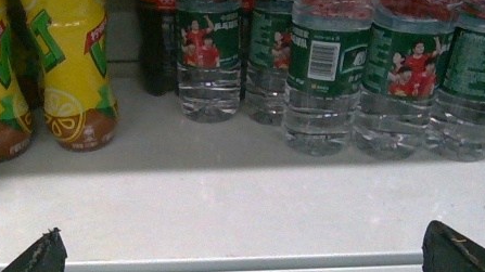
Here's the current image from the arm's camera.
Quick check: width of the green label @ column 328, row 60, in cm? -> 5.8
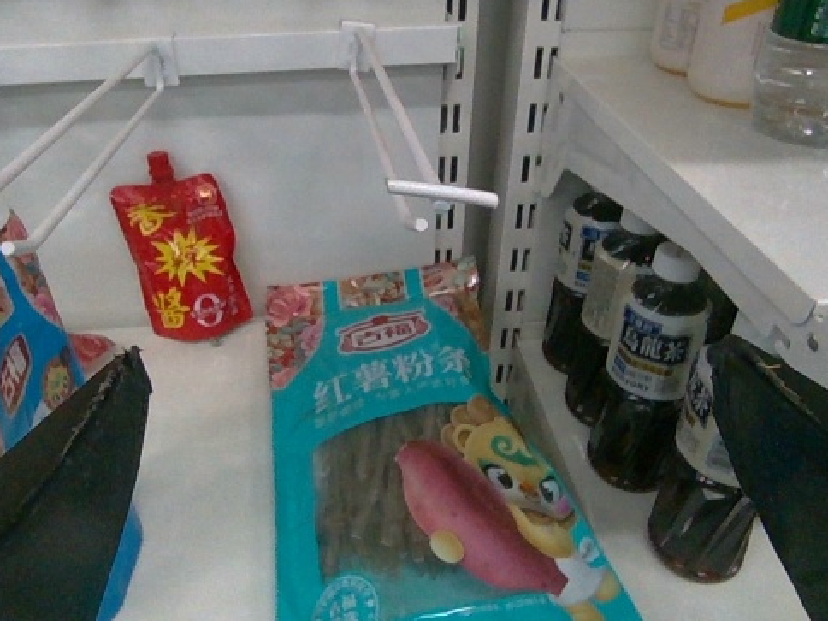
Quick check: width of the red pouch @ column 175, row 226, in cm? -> 9.0
